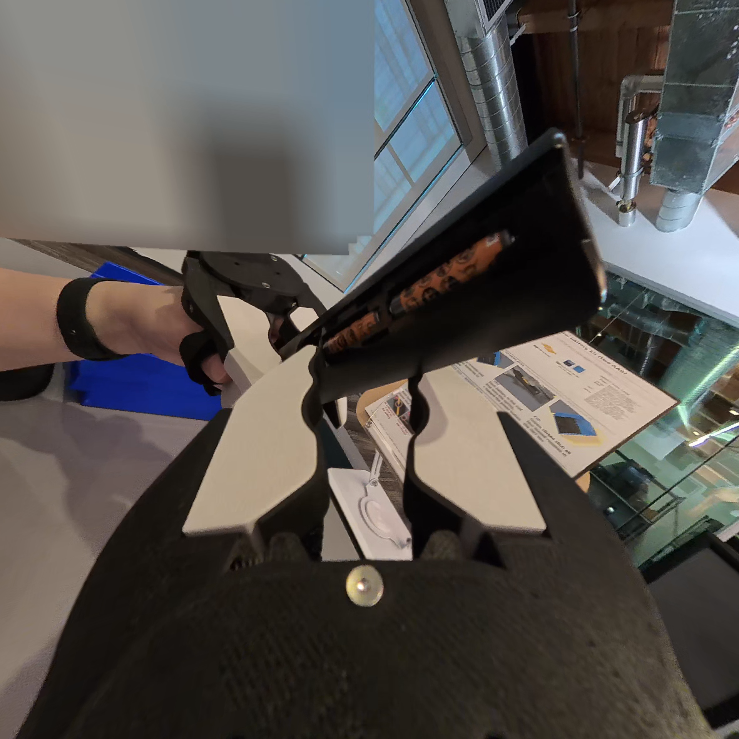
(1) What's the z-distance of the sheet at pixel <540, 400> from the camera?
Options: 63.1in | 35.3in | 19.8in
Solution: 19.8in
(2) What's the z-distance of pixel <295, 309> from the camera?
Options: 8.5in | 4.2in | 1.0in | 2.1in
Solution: 8.5in
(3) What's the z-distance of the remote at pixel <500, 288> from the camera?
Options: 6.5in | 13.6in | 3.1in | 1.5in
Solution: 3.1in
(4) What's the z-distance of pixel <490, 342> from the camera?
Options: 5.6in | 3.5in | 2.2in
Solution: 3.5in
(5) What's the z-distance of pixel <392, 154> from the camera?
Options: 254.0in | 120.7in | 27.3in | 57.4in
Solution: 120.7in
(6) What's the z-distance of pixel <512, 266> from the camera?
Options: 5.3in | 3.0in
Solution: 3.0in
